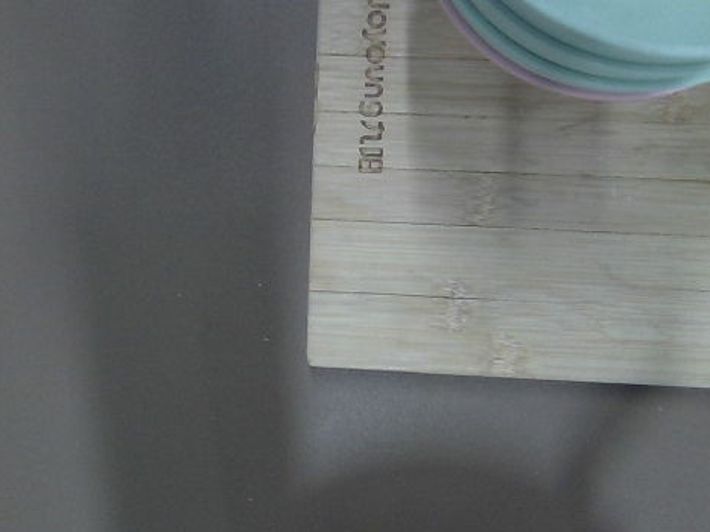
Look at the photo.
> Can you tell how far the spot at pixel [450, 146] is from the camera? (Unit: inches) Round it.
11 inches, roughly.
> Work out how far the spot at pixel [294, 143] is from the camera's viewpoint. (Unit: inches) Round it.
12 inches or so.
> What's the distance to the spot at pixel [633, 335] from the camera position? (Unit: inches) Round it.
Estimated at 12 inches.
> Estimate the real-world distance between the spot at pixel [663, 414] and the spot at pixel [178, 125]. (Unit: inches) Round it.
I'd say 10 inches.
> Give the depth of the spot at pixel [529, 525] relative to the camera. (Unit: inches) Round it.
Around 13 inches.
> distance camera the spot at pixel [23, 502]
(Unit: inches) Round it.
Roughly 13 inches.
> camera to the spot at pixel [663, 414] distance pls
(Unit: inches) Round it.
12 inches from the camera.
